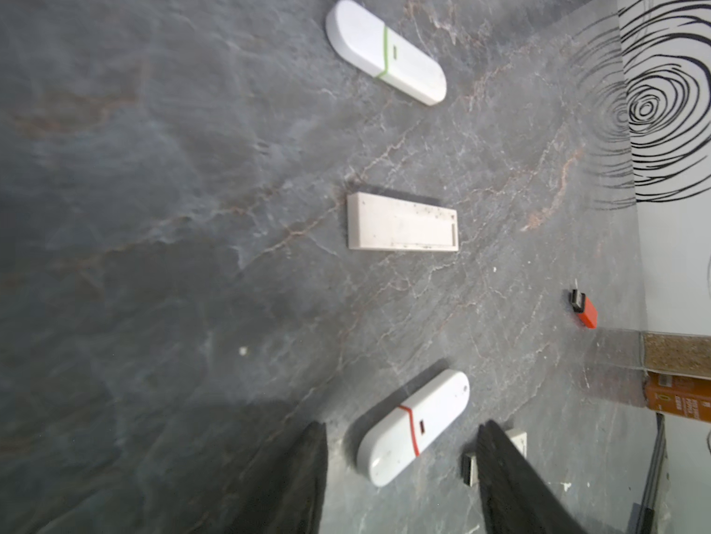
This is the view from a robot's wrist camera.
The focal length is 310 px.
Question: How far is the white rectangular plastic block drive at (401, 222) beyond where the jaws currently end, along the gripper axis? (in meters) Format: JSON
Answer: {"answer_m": 0.048}

